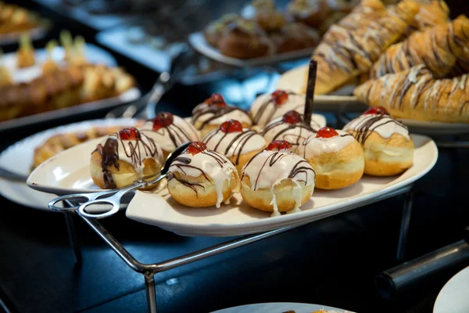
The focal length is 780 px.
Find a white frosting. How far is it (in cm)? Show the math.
Pixel: (279, 173)
Opposite edges: (243, 167), (313, 180)
Apparent span = sqrt((313 - 243)^2 + (180 - 167)^2) = 71 px
Physical span ≈ 6.6 cm
Distance = focal length * physical span / apparent span = 780 * 6.6 / 71 = 72.5 cm
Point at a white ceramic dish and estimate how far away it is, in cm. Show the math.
Pixel: (233, 214)
Opposite edges: (26, 182), (420, 176)
Apparent span = sqrt((420 - 26)^2 + (182 - 176)^2) = 394 px
Physical span ≈ 37.0 cm
Distance = focal length * physical span / apparent span = 780 * 37.0 / 394 = 73.2 cm
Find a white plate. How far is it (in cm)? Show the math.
Pixel: (240, 62)
Opposite edges: (190, 43), (309, 55)
Apparent span = sqrt((309 - 190)^2 + (55 - 43)^2) = 120 px
Physical span ≈ 22.3 cm
Distance = focal length * physical span / apparent span = 780 * 22.3 / 120 = 144.9 cm
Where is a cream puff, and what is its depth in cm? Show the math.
Pixel: (277, 179)
Opposite edges: (241, 188), (313, 170)
Apparent span = sqrt((313 - 241)^2 + (188 - 170)^2) = 74 px
Physical span ≈ 6.8 cm
Distance = focal length * physical span / apparent span = 780 * 6.8 / 74 = 71.7 cm
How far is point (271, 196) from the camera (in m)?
0.71
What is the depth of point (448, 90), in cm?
87.2
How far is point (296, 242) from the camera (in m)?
0.93
